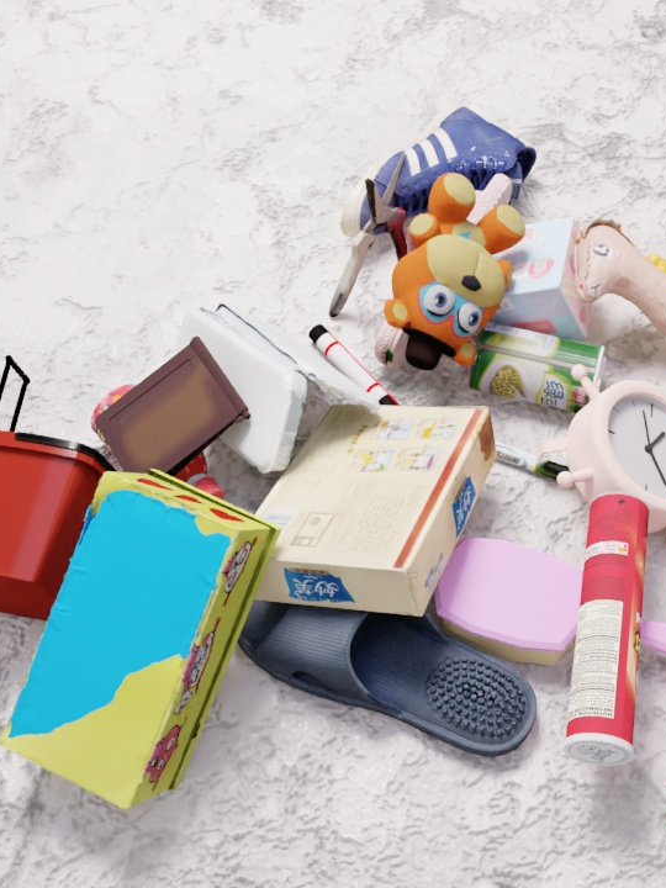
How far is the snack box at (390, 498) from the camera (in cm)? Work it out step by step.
Opposite edges: (257, 510), (472, 510)
Actual size ~ 17.8 cm
Size in pixels = 472 - 257 = 215 px
Focal length ~ 1130 px
Distance = focal length * actual size / size in pixels = 1130 * 17.8 / 215 = 93.6 cm
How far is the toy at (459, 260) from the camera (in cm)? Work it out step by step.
Opposite edges: (470, 181), (420, 369)
Actual size ~ 17.7 cm
Size in pixels = sqrt((470 - 420)**2 + (369 - 181)**2) = 195 px
Distance = focal length * actual size / size in pixels = 1130 * 17.7 / 195 = 102.6 cm
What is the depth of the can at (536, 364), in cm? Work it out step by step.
Opposite edges: (477, 353), (601, 381)
Actual size ~ 12.0 cm
Size in pixels = sqrt((601 - 477)**2 + (381 - 353)**2) = 127 px
Distance = focal length * actual size / size in pixels = 1130 * 12.0 / 127 = 106.8 cm
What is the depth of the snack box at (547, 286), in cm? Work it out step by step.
Opposite edges: (564, 218), (564, 338)
Actual size ~ 11.7 cm
Size in pixels = 338 - 218 = 120 px
Distance = focal length * actual size / size in pixels = 1130 * 11.7 / 120 = 110.2 cm
